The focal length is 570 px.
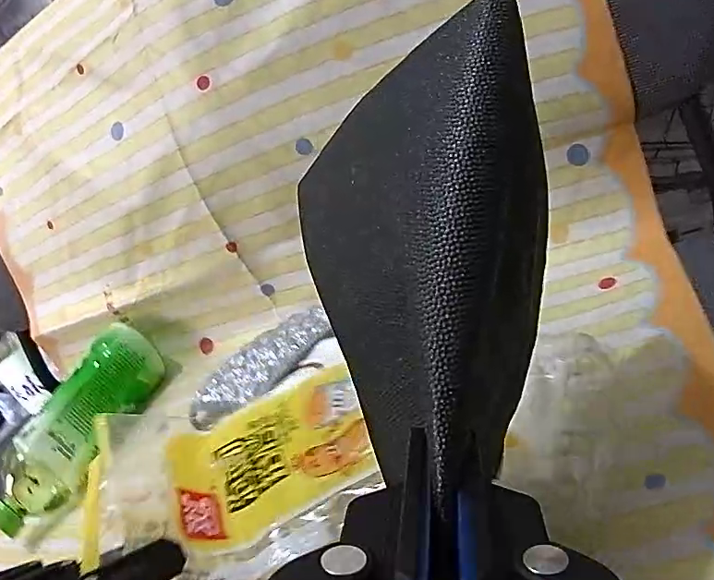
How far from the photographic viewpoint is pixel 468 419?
109mm

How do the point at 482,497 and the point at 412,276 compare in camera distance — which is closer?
the point at 482,497

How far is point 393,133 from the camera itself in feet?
0.431

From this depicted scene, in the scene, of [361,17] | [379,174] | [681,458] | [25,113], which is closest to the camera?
[379,174]

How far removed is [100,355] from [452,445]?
0.423 metres

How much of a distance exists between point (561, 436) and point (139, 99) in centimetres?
36.6

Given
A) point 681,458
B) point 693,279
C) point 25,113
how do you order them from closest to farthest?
point 681,458, point 693,279, point 25,113

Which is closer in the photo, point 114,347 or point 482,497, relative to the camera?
point 482,497

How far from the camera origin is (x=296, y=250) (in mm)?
422

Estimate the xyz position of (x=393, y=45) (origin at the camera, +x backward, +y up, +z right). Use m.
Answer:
(-0.331, 0.152, 0.019)

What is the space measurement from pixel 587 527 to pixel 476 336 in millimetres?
150

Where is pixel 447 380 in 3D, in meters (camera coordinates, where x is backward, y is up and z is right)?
(-0.109, -0.018, 0.018)

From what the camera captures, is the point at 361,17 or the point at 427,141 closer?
the point at 427,141

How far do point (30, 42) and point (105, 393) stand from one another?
329mm

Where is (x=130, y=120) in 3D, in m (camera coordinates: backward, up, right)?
(-0.403, 0.130, -0.178)

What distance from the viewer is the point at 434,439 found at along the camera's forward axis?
0.350 ft

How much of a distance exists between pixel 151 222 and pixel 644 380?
0.369 meters

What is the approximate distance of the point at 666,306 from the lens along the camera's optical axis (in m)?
0.289

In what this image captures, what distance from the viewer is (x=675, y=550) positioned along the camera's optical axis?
177 mm

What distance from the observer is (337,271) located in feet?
0.500

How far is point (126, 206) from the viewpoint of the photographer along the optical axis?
43.6 cm

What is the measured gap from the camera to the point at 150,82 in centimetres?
38.2

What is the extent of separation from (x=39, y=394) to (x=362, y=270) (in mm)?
1308
